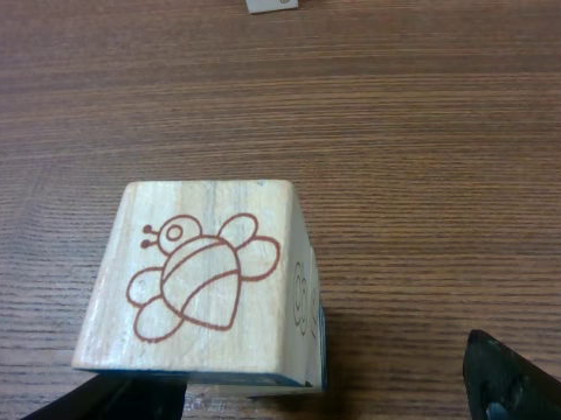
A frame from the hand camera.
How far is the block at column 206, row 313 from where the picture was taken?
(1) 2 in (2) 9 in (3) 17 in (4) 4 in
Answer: 1
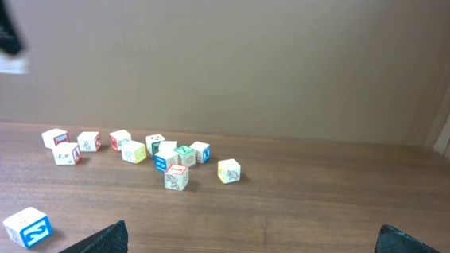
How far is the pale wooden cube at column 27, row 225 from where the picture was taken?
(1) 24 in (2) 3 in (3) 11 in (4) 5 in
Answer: 3
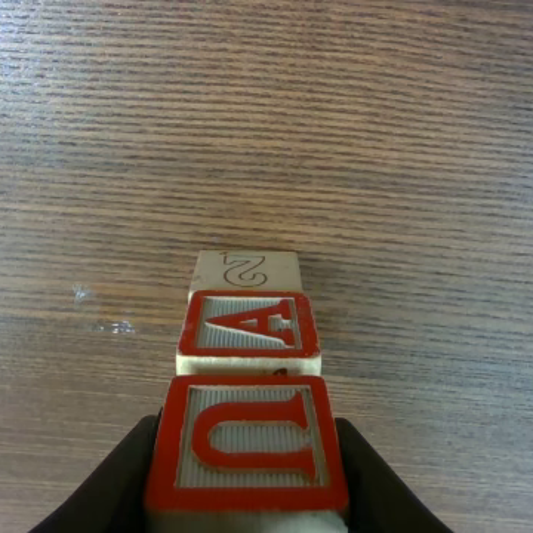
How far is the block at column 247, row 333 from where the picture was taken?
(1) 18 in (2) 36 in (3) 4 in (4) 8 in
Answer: 3
